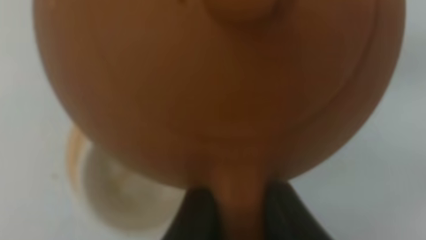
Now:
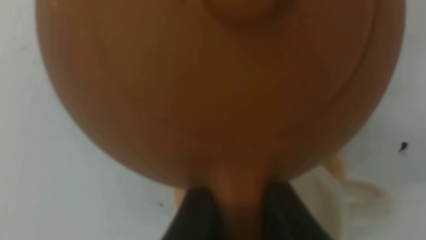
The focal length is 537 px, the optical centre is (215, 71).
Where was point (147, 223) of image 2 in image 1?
[45, 194]
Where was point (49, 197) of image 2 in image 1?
out of view
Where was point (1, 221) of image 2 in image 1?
out of view
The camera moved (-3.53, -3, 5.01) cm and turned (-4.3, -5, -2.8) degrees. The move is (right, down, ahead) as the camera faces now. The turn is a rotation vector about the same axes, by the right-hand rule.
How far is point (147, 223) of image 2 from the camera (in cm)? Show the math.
Match in image 1: (45, 194)
Lens distortion: small
With the camera's turn undone = (45, 194) rotated by (4.3, 5, 2.8) degrees = (93, 143)
Shift in y = 143 - 223 = -80 px
Pixels from centre = 143 - 71 = 72 px
Depth = (focal length * move down - pixels from centre * move ahead) / shift = (537 * (-3) - 72 * 5.01) / (-80) = (-1611 - 360.72) / (-80) = -1971.72 / (-80) = 24.6 cm
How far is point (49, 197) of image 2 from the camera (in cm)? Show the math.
Match in image 1: out of view, so can't triangulate
Estimated depth ~ 23.7 cm
